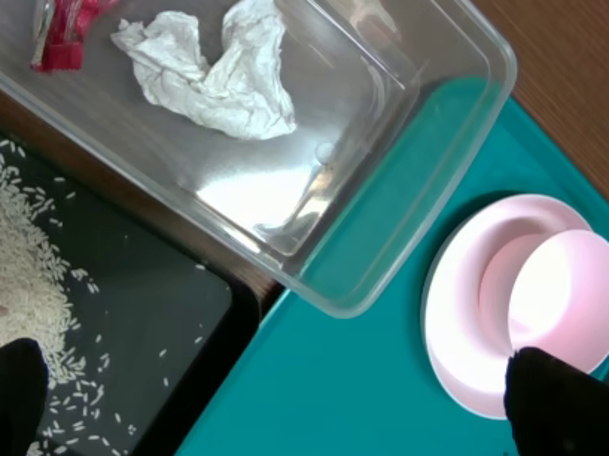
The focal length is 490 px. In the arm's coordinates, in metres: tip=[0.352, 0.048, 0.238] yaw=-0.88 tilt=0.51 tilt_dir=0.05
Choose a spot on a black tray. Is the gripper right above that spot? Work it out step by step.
Black tray: at (166, 304)
Where the gripper would land: (164, 225)
Gap right in the image ≈ 0.000 m
Gap up in the image ≈ -0.055 m
Image right, in the arm's axes = (cos(yaw), sin(yaw)) = (cos(-0.88), sin(-0.88)) = (0.637, -0.771)
Image up, in the arm's axes = (-sin(yaw), cos(yaw)) = (0.771, 0.637)
Move = gap right · image right + gap up · image up = 0.000 · (0.637, -0.771) + (-0.055) · (0.771, 0.637) = (-0.042, -0.035) m
New position = tip + move = (0.352, 0.048) + (-0.042, -0.035) = (0.310, 0.013) m
Distance to move = √((-0.042)² + (-0.035)²) = 0.055 m
Lined up (within 0.02 m)? 0.055 ≥ 0.02, so no
